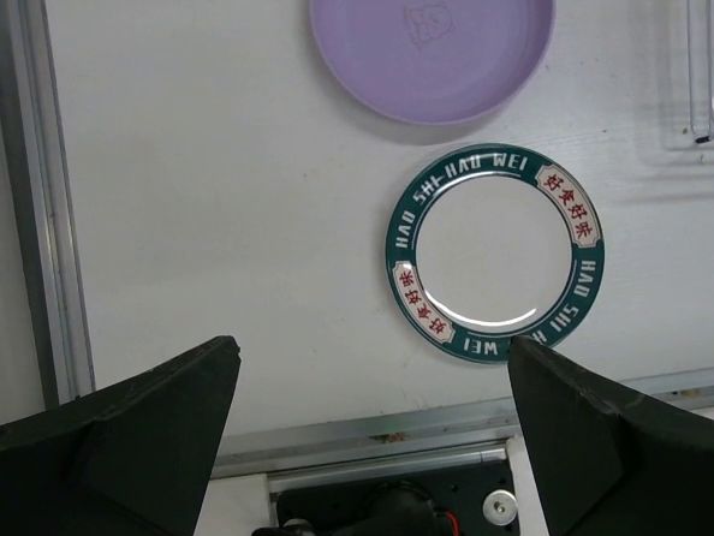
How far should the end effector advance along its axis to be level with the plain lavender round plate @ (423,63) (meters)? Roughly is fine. 0.32
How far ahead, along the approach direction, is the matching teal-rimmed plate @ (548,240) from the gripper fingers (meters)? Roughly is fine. 0.20
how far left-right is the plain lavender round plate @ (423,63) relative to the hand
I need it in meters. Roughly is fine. 0.04 to the right
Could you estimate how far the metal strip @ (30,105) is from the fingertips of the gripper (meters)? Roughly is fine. 0.43
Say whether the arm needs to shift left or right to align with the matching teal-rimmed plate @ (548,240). right
